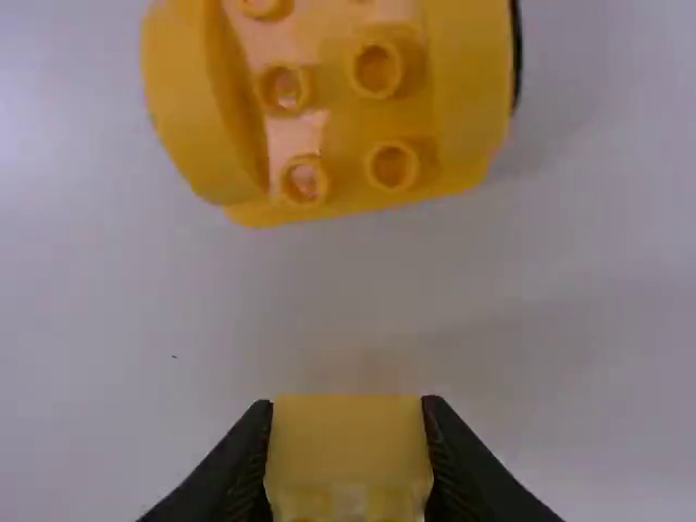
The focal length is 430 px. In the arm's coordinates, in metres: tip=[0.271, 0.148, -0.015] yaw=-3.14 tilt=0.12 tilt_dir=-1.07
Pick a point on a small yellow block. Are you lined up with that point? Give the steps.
Small yellow block: pixel (348, 451)
Where the gripper would land: (352, 422)
Error right in the image ≈ 0.000 m
Error up in the image ≈ 0.005 m (as if seen from straight overhead; perspective puts the point's pixel below the landing spot)
Image right, in the arm's axes = (cos(yaw), sin(yaw)) = (cos(-3.14), sin(-3.14)) = (-1.000, -0.002)
Image up, in the arm's axes = (-sin(yaw), cos(yaw)) = (0.002, -1.000)
Move = error right × image right + error up × image up = 0.000 × (-1.000, -0.002) + 0.005 × (0.002, -1.000) = (0.000, -0.005) m
New position = tip + move = (0.271, 0.148) + (0.000, -0.005) = (0.271, 0.143) m
Length of the move = √(0.000² + (-0.005)²) = 0.005 m
Lined up (within 0.02 m)? 0.005 < 0.02, so yes
